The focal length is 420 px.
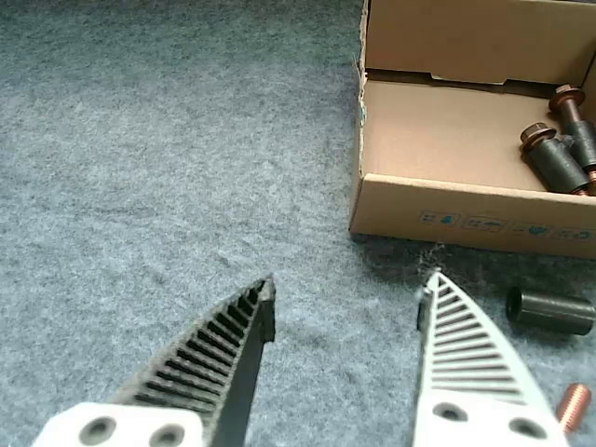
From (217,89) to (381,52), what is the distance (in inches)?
4.54

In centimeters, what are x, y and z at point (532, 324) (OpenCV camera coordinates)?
(11.3, 4.9, 20.3)

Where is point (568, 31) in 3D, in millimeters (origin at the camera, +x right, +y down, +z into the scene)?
(173, -122, 267)

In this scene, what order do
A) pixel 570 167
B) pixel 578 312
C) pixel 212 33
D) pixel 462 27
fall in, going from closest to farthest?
pixel 578 312
pixel 570 167
pixel 462 27
pixel 212 33

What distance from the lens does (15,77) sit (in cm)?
30.8

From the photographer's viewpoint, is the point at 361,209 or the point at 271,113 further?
the point at 271,113

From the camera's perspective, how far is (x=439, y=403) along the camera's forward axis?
76mm

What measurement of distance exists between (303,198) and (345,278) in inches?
2.22

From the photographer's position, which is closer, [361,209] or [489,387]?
[489,387]

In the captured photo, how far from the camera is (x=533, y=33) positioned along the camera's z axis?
0.879 ft

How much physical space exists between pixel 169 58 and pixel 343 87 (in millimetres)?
132

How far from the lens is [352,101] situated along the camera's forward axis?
0.957ft

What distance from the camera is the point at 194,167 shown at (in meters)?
0.26

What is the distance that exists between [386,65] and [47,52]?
0.26m

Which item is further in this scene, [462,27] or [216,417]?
[462,27]

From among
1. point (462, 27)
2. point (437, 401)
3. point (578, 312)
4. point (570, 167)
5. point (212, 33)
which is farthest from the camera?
point (212, 33)

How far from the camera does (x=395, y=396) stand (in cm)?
19.4

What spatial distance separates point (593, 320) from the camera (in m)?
0.20

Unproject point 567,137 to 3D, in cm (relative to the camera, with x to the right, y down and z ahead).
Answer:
(16.2, -5.1, 25.2)

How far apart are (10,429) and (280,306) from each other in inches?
5.28

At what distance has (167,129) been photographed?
280 mm

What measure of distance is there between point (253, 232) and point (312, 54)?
0.16 m

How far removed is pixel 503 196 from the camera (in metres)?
0.19
